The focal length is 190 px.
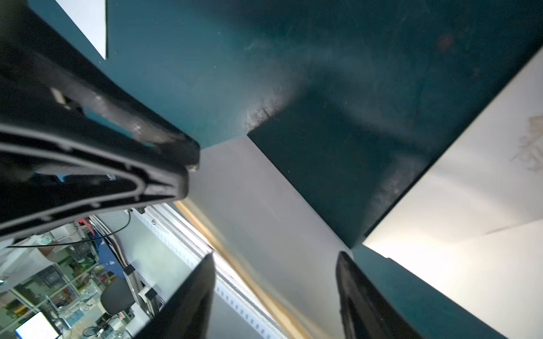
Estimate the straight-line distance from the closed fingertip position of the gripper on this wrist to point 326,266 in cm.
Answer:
5.1

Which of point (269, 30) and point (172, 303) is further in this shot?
point (269, 30)

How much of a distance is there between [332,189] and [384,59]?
8.7cm

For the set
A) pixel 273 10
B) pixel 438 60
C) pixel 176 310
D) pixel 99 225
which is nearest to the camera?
pixel 176 310

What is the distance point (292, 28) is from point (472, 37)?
88 millimetres

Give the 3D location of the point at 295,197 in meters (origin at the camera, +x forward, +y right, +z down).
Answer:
(0.162, 0.020, 0.030)

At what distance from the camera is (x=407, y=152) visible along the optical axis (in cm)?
11.3

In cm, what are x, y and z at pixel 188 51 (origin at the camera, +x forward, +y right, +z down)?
(16.9, -7.4, -8.9)

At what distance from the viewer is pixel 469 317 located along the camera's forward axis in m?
0.133

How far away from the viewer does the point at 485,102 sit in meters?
0.089

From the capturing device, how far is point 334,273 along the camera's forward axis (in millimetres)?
127

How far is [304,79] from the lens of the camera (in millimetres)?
127

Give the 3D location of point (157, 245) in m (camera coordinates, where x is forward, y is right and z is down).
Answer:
(0.447, -0.270, 0.190)

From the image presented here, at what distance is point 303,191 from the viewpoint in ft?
0.537

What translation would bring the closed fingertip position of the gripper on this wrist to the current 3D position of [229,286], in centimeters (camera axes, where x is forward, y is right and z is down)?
(22.5, -7.2, 14.9)

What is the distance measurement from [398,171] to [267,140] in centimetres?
9.6

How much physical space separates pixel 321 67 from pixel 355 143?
0.051 m

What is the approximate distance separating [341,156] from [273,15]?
9.8 cm

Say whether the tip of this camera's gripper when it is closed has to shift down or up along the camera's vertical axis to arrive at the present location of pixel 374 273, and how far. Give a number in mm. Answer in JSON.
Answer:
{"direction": "down", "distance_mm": 39}

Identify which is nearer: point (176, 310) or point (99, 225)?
point (176, 310)

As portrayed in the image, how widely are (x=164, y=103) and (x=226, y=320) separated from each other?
0.415 metres

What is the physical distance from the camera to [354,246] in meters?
0.159

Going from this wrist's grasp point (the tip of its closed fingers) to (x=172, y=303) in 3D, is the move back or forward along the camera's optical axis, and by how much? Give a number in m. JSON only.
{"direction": "back", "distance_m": 0.026}

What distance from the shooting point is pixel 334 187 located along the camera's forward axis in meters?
0.147

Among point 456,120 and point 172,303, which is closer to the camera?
point 172,303

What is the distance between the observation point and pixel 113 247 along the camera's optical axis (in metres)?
0.666

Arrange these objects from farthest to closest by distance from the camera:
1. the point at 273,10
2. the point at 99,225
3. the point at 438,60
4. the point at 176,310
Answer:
1. the point at 99,225
2. the point at 273,10
3. the point at 438,60
4. the point at 176,310
